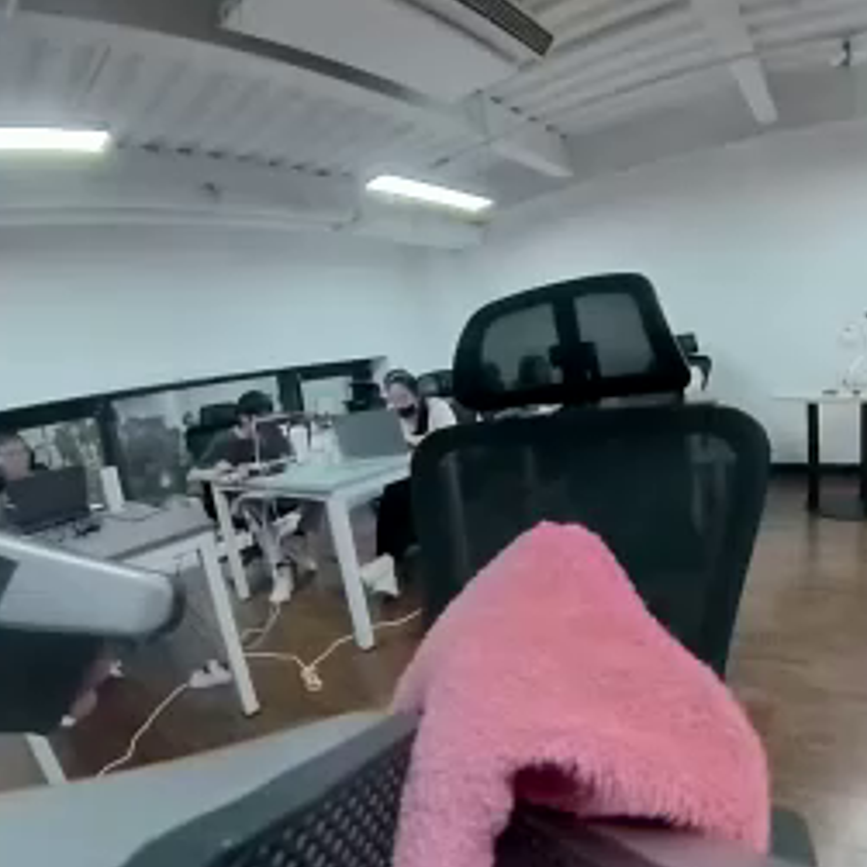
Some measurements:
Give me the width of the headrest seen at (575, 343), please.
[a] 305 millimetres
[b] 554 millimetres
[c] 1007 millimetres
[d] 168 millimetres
[d]
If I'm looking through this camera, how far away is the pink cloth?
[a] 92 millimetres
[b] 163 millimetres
[a]
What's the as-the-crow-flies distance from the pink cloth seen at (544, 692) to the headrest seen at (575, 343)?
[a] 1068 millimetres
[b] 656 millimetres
[b]
